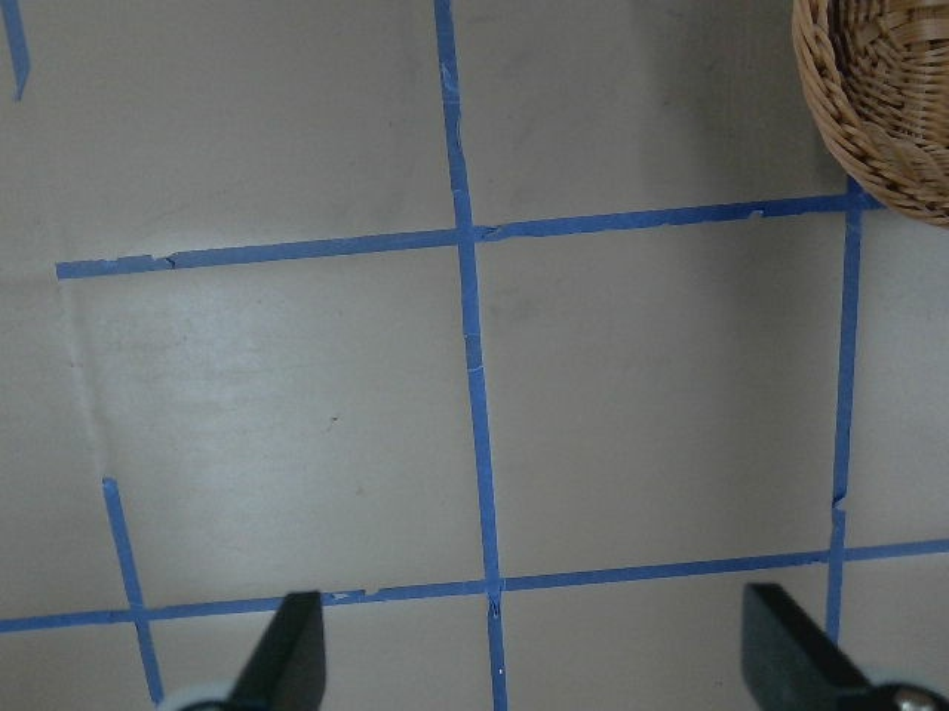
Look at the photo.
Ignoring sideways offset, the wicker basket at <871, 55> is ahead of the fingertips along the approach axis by 0.247m.
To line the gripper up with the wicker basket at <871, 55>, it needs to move 0.207m right.
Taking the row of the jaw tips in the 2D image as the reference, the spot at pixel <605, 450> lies above it.
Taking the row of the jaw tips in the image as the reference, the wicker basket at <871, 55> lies above it.
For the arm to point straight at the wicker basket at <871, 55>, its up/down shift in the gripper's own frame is 0.200m up.
